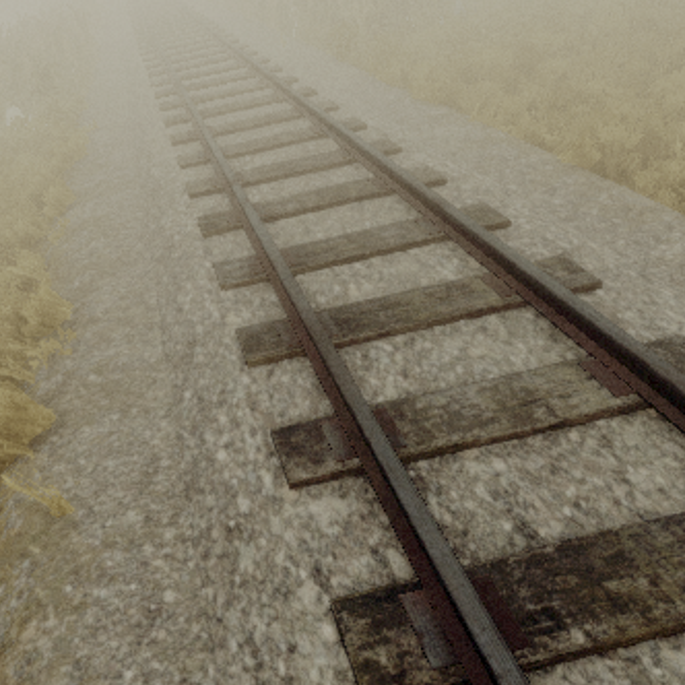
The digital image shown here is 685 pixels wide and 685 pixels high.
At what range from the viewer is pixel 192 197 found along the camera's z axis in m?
7.45

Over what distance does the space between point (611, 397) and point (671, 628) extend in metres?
1.43

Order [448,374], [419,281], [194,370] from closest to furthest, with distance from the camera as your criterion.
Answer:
1. [448,374]
2. [194,370]
3. [419,281]

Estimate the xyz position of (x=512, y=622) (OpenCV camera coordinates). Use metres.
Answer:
(0.64, 1.11, 2.71)

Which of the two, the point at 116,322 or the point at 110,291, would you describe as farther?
the point at 110,291

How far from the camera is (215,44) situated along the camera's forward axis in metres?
16.8

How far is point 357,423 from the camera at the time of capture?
355cm

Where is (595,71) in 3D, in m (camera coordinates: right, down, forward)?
(3.68, -4.08, 11.22)

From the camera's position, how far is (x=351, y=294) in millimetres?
5232

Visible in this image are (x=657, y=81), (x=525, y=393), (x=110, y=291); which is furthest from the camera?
(x=657, y=81)

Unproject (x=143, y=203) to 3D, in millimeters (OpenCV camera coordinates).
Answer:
(-2489, -1724, 7967)

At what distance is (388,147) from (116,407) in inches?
195

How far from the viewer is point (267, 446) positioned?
3.76m

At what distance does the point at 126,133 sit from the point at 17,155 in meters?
2.70

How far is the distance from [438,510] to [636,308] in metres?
2.26

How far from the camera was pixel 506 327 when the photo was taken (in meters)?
4.67

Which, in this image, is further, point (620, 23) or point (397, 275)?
point (620, 23)

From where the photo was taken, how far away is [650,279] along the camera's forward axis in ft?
17.1

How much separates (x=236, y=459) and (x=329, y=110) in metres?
7.44

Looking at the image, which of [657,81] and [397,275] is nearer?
[397,275]

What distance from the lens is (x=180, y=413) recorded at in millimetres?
4275

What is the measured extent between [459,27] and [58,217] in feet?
31.0

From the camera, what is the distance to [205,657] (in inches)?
110
